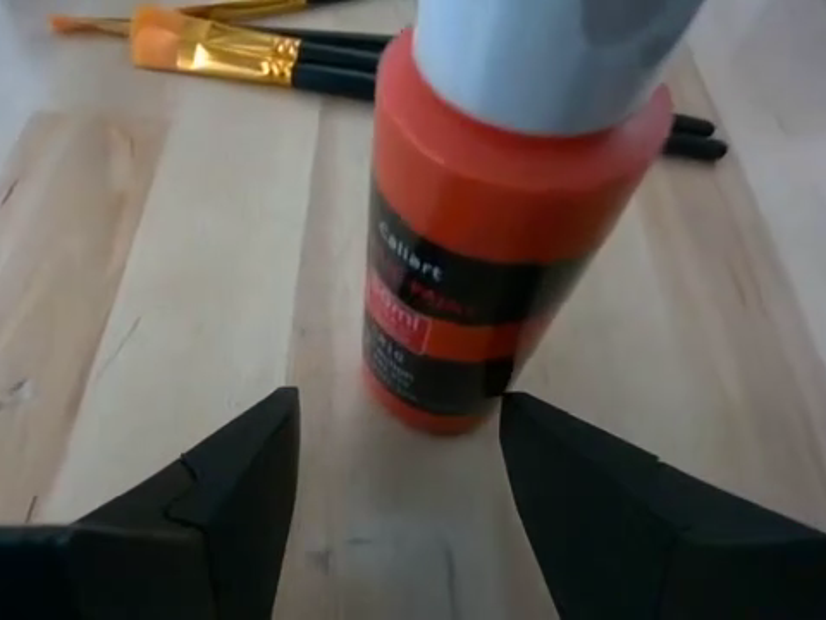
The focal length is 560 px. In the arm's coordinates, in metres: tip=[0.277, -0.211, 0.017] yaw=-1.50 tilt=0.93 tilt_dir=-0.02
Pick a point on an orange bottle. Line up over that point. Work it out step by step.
Orange bottle: pixel (486, 224)
Where the gripper would land: (401, 412)
Offset right in the picture ≈ -0.001 m
Offset up in the picture ≈ -0.001 m
Picture right, in the arm's axes = (cos(yaw), sin(yaw)) = (cos(-1.50), sin(-1.50)) = (0.071, -0.997)
Picture up, in the arm's axes = (-sin(yaw), cos(yaw)) = (0.997, 0.071)
Move = offset right * picture right + offset up * picture up = -0.001 * (0.071, -0.997) + (-0.001) * (0.997, 0.071) = (-0.001, 0.001) m
New position = tip + move = (0.277, -0.211) + (-0.001, 0.001) = (0.276, -0.210) m
Length of the move = sqrt((-0.001)^2 + 0.001^2) = 0.001 m
Lined up before moving (within 0.02 m)? 0.001 < 0.02, so yes
